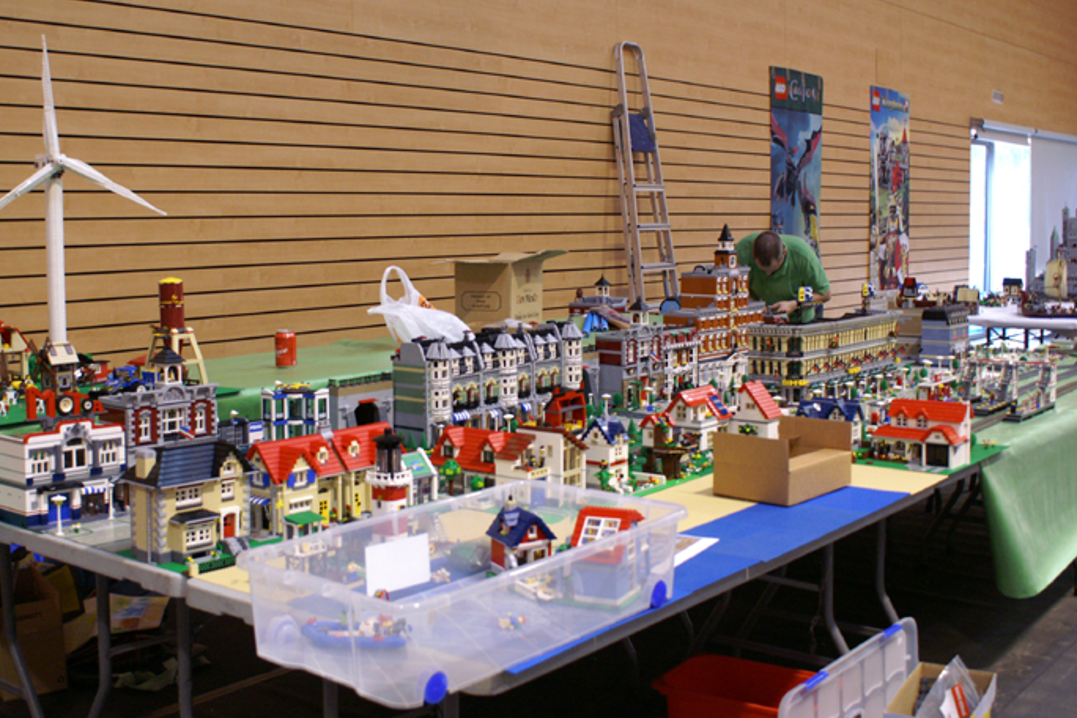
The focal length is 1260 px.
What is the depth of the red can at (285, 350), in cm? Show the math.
Edges: (284, 329), (286, 367)
Actual size ≈ 12.3 cm
Size in pixels = sqrt((286 - 284)^2 + (367 - 329)^2) = 38 px
Distance from the camera = focal length * actual size / size in pixels = 1260 * 12.3 / 38 = 407.8 cm
